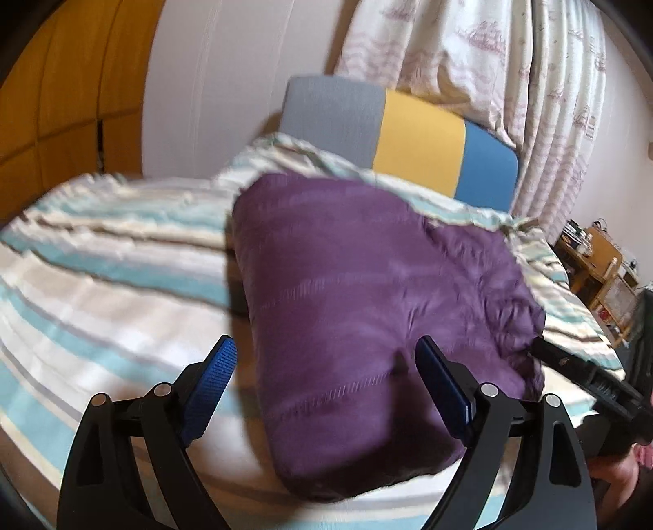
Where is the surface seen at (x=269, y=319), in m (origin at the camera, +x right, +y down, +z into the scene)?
(-0.034, 0.027, 0.142)

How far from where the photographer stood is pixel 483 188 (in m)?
0.952

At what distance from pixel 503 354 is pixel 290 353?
0.154m

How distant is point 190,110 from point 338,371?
1.507 meters

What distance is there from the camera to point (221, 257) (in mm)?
276

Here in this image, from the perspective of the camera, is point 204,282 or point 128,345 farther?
point 204,282

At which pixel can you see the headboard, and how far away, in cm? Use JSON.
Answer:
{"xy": [408, 134], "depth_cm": 84.9}

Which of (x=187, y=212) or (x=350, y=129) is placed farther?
(x=350, y=129)

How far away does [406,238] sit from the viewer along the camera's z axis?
0.664ft

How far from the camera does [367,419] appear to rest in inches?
3.74

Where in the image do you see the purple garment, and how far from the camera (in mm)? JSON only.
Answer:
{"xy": [380, 318], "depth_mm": 132}

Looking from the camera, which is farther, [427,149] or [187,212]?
[427,149]

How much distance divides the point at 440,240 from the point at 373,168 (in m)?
0.772

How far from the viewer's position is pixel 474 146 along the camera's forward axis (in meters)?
0.876

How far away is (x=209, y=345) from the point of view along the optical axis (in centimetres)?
18.4

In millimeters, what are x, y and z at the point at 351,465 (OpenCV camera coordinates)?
(10, 82, 86)

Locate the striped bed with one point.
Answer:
(102, 285)

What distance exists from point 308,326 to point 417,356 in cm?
5.6

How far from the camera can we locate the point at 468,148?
2.882 ft

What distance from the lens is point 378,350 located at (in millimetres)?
117
